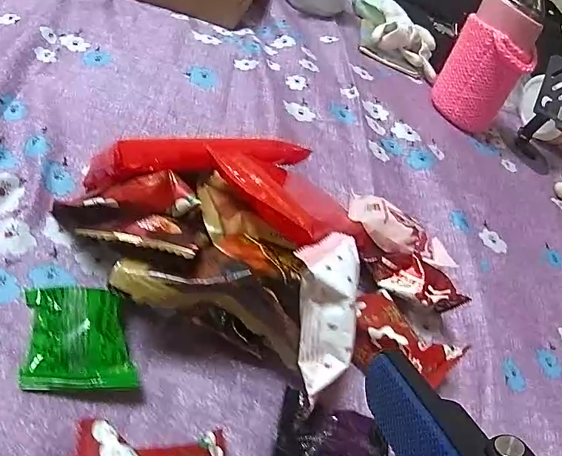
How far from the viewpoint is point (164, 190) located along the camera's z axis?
19.0 cm

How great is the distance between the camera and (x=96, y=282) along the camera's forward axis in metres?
0.189

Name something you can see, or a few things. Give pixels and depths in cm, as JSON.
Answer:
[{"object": "green packet", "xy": [77, 340], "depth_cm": 15.4}, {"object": "small stand", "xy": [554, 104], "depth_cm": 45.6}, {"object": "pink knitted bottle", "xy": [488, 66], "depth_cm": 39.9}, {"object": "purple flowered cloth", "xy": [166, 96], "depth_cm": 30.1}]

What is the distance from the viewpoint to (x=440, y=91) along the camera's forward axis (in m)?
0.451

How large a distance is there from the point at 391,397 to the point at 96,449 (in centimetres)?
8.4

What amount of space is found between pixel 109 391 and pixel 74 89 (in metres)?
0.205

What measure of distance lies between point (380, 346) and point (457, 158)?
259 millimetres

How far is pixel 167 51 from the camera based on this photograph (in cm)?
34.1

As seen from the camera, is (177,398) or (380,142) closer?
(177,398)

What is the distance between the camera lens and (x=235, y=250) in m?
0.167

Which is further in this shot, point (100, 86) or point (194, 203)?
point (100, 86)

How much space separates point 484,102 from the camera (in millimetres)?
424

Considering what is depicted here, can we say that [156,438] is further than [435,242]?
No

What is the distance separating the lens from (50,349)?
0.151m

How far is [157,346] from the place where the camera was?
18.2cm

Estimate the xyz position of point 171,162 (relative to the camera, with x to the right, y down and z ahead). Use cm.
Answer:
(-4.8, -2.9, 19.7)

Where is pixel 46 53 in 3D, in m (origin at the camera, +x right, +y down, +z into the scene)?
(-0.168, -0.131, 0.286)
